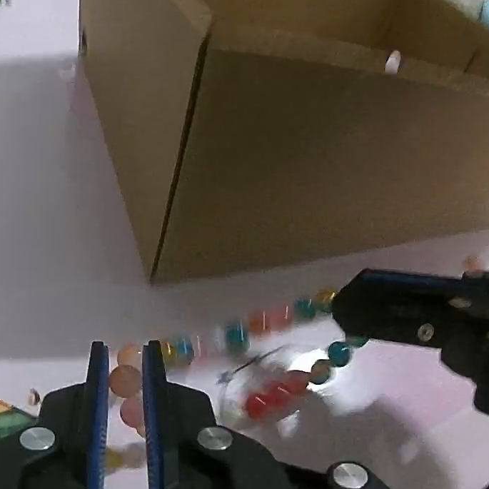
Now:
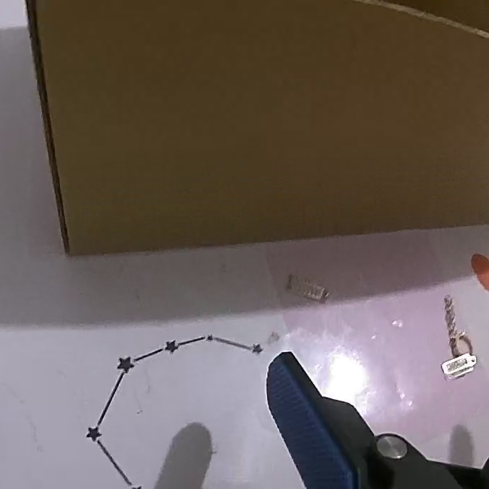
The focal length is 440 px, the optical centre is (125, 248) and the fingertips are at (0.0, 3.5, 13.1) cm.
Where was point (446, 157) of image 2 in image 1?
[451, 184]
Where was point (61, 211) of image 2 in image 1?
[154, 244]
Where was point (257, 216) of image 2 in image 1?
[315, 241]
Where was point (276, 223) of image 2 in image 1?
[326, 245]
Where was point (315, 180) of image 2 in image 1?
[362, 209]
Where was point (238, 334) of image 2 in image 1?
[308, 341]
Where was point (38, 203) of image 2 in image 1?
[109, 235]
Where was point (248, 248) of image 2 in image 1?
[302, 268]
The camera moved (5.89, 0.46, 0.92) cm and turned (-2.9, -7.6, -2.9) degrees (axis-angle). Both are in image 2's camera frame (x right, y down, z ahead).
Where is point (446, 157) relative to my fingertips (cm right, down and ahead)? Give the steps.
In image 1: (451, 184)
Lens distortion: too large to triangulate
Estimated depth ≈ 14.0 cm
Right of the camera ≈ 13.0 cm
Down from the camera ≈ -3.7 cm
From the fingertips = (right, down, depth) - fingertips = (13.0, -3.7, 14.0) - (0.0, 3.5, 13.1) = (13.0, -7.2, 0.9) cm
Between the fingers? no
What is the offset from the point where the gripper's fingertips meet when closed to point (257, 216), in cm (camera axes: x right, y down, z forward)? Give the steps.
In image 1: (315, 241)
Lens distortion: too large to triangulate
Estimated depth ≈ 16.4 cm
Right of the camera ≈ 5.1 cm
Down from the camera ≈ -1.2 cm
From the fingertips = (right, down, depth) - fingertips = (5.1, -1.2, 16.4) - (0.0, 3.5, 13.1) = (5.1, -4.7, 3.3) cm
Between the fingers? no
